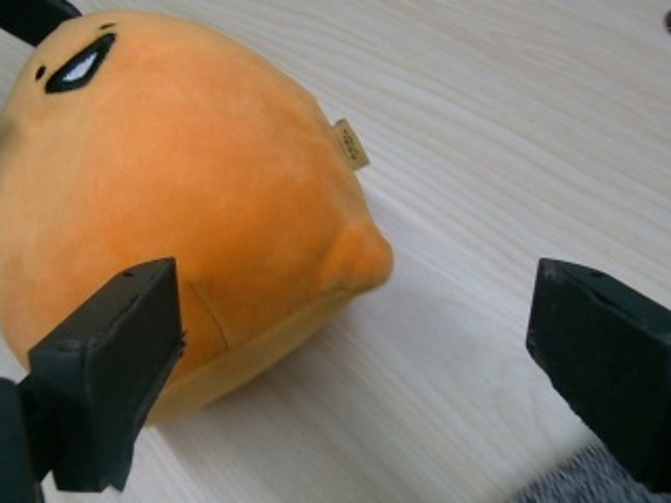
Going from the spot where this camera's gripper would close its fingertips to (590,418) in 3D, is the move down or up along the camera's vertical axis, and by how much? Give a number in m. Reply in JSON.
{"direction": "down", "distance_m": 0.021}

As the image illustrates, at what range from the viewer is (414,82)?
0.883ft

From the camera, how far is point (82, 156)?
0.12 m

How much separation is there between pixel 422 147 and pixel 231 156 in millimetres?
149

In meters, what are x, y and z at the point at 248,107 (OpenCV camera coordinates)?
(-0.025, -0.040, 0.127)

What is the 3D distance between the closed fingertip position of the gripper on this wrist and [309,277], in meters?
0.02

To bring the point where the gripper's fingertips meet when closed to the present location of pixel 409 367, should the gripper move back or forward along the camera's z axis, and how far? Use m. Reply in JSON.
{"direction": "forward", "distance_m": 0.075}

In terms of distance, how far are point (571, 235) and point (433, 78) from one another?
4.76 inches

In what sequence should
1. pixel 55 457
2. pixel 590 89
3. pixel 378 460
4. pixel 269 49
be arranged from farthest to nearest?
pixel 269 49, pixel 590 89, pixel 378 460, pixel 55 457

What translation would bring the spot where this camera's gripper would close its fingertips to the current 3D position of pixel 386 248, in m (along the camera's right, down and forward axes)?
(0.010, -0.009, 0.008)

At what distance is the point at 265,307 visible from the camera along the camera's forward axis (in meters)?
0.12

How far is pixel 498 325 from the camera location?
0.20 meters

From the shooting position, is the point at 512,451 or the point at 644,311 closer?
the point at 644,311

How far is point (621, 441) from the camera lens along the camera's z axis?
0.07 metres

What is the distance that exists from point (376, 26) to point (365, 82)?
0.176 ft

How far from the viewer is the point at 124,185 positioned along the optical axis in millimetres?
115

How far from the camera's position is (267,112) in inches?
5.09

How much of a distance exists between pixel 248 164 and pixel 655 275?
0.619 ft

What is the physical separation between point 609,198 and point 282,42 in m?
0.21

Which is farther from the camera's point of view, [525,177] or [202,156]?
[525,177]

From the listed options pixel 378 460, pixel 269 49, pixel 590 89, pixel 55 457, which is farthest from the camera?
pixel 269 49

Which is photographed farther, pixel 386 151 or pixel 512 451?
pixel 386 151

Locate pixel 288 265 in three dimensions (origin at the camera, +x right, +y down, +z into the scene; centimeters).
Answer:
(-1.3, 0.4, 12.2)

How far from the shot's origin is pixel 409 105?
261 mm

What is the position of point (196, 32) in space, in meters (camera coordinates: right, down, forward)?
(-0.043, -0.068, 0.138)

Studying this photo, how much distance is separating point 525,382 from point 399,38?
8.55 inches

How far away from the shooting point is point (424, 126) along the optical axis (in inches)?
9.92
